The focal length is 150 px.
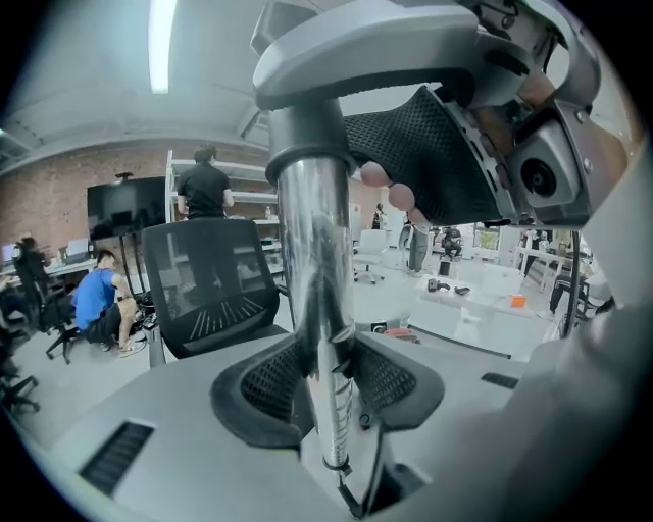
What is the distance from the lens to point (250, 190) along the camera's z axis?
2.833 m

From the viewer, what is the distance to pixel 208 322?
500 millimetres

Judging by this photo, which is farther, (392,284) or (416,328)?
(392,284)

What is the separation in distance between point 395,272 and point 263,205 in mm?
3245

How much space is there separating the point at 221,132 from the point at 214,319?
11.528ft

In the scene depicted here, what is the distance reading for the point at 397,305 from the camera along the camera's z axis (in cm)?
190.2

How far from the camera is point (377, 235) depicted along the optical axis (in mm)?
2894

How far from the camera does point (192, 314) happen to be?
45.1 centimetres

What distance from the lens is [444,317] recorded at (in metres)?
1.159

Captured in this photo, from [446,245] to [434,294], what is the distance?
14.650 ft

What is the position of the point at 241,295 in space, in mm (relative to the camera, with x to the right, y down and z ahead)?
(-366, 160, 625)

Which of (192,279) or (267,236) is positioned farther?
(267,236)

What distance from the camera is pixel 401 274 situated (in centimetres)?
318.9

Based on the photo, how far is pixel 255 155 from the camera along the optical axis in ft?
9.200

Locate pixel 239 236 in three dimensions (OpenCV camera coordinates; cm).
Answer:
(-39.9, -10.7, 66.9)

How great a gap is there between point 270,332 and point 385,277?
8.870 ft

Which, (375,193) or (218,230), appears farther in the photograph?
(375,193)
